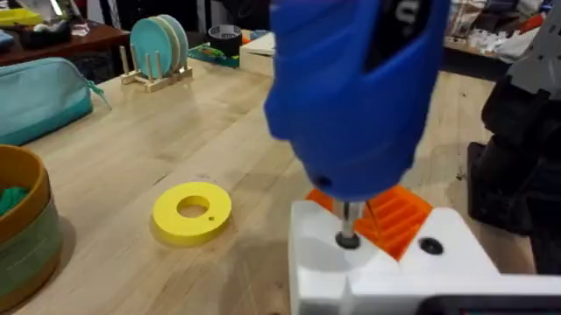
What depth does the camera see the olive-yellow bucket located at (27, 227) at? As far as I can tell, the olive-yellow bucket located at (27, 227) is 25.2cm from the camera.
What's nearer the camera in this picture, the teal pouch located at (40, 96) or the white holder located at (351, 262)? The nearer to the camera, of the teal pouch located at (40, 96) and the white holder located at (351, 262), is the white holder.
How far into the scene is the surface at (110, 220), counting from the camera? The surface at (110, 220) appears at a camera distance of 36.8cm.
Give the 3D distance separating the olive-yellow bucket located at (27, 227) and the surface at (110, 220). Between the olive-yellow bucket located at (27, 227) and the surface at (110, 220), the distance is 11.7cm.
How far into the scene is the blue screwdriver located at (359, 88), counting from the camera? The blue screwdriver located at (359, 88) sits 9.2cm from the camera.
farther from camera: the surface at (413, 297) or the surface at (188, 101)? When the surface at (413, 297) and the surface at (188, 101) are compared by camera distance, the farther is the surface at (188, 101).
How far do you reckon the blue screwdriver located at (359, 88) is from the teal pouch located at (40, 96)? Measured in 3D, the distance from the blue screwdriver located at (359, 88) to the teal pouch located at (40, 96) is 56.2cm.
